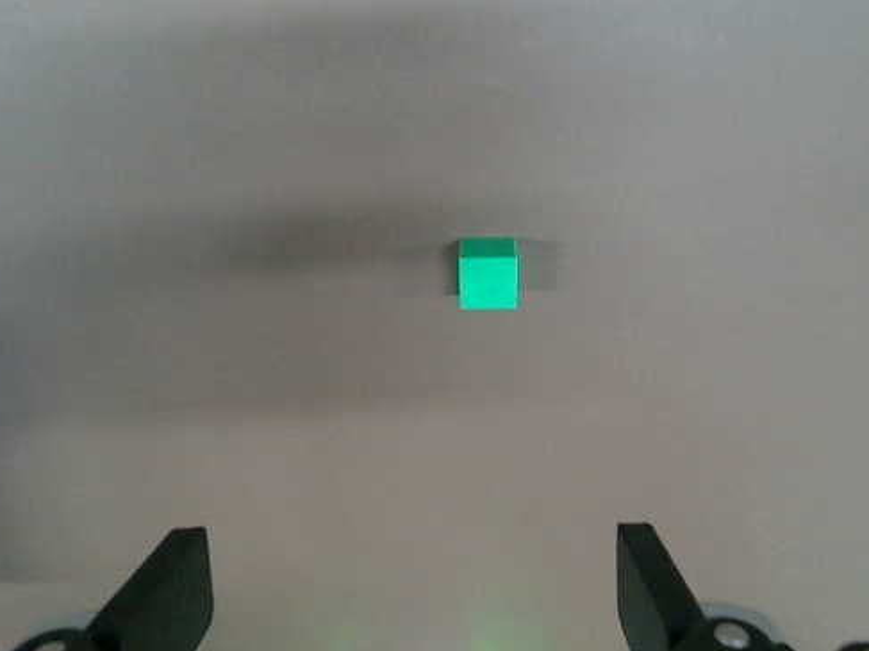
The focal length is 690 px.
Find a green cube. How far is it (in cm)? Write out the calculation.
Location: (486, 261)
Edges: (488, 238), (488, 309)
Size in pixels = 309 − 238 = 71 px
Actual size ≈ 4.5 cm
Depth = focal length × actual size / size in pixels = 690 × 4.5 / 71 = 43.7 cm
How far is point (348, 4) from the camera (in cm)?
39.1
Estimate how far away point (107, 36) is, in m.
0.403
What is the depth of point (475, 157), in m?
0.427
